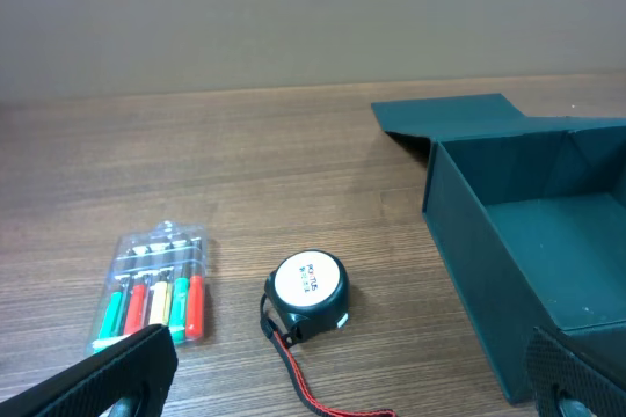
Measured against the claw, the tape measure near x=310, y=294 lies left.
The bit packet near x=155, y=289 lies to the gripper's left.
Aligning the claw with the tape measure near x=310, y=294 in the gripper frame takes 2.8 cm left and 8.5 cm down.
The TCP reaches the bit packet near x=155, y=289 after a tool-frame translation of 14.4 cm left, 10.1 cm down and 15.0 cm forward.
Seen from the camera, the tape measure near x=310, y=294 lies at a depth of 24.5 cm.
